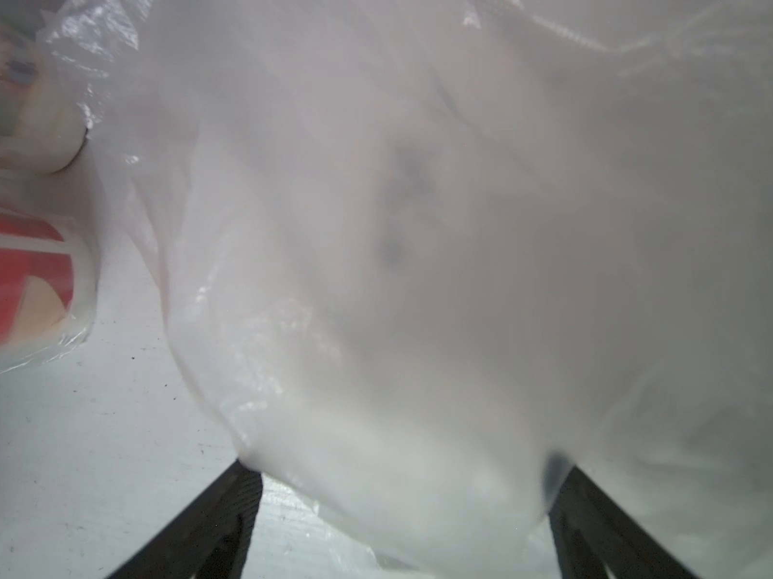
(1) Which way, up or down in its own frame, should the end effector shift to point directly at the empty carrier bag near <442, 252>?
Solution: Shift up.
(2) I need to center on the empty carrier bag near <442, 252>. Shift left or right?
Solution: Right, that's it.
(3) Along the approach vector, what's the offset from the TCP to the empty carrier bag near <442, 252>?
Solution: It's 2.2 in.
